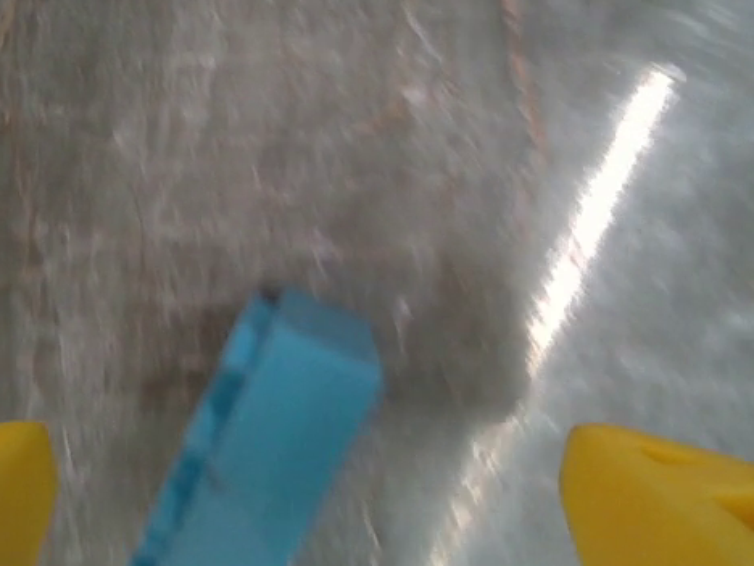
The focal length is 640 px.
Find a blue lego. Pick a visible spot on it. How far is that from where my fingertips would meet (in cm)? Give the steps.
Where the fingertips would meet: at (306, 452), depth ≈ 9.4 cm
Blue lego: at (271, 468), depth ≈ 10.1 cm
Forward = object depth - fingertip depth = 10.1 - 9.4 = 0.7 cm
Right of the fingertips ≈ -0.6 cm
Down from the fingertips ≈ 0.6 cm
Total distance = √(forward² + right² + down²) = √(0.7² + (-0.6)² + 0.6²) = 1.1 cm
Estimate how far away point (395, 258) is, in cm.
12.9
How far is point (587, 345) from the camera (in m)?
0.129
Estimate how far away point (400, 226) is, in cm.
12.8
